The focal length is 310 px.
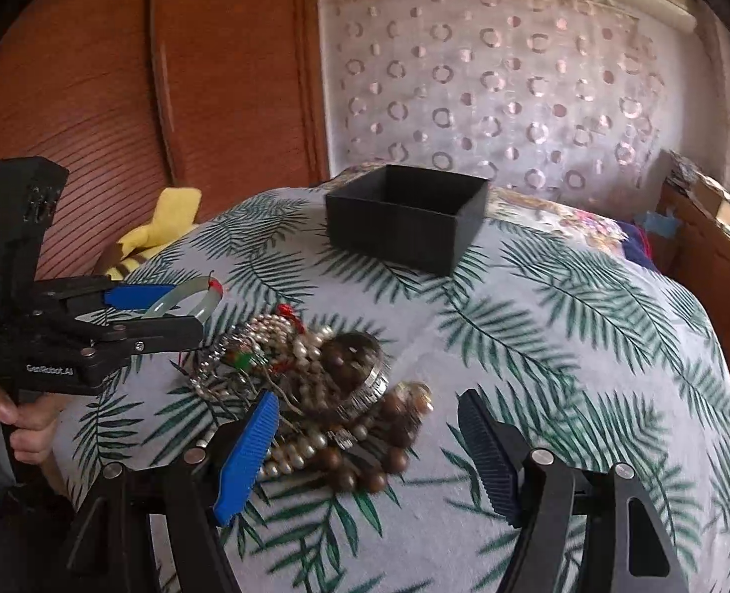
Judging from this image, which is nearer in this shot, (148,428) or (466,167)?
(148,428)

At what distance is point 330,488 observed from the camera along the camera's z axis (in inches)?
5.00

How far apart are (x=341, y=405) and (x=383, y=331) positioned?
3.16 inches

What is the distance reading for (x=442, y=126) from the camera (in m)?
1.825

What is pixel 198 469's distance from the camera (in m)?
0.061

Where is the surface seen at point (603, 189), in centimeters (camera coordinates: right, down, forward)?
(156.9, -74.4, 148.9)

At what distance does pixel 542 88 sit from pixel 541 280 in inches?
76.30

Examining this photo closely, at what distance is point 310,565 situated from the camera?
0.311ft

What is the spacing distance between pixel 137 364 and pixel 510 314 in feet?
0.984

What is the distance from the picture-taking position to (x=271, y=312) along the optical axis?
0.772 ft

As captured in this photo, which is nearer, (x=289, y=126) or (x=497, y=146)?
(x=289, y=126)

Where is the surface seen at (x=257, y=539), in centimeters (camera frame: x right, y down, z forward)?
(-5.2, 11.3, 10.4)

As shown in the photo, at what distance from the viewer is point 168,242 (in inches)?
23.37

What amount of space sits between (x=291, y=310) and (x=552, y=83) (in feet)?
6.861

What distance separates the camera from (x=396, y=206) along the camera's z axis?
0.783 ft

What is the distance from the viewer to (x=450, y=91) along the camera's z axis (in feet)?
5.395

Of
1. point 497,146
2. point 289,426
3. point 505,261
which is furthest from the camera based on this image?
point 497,146

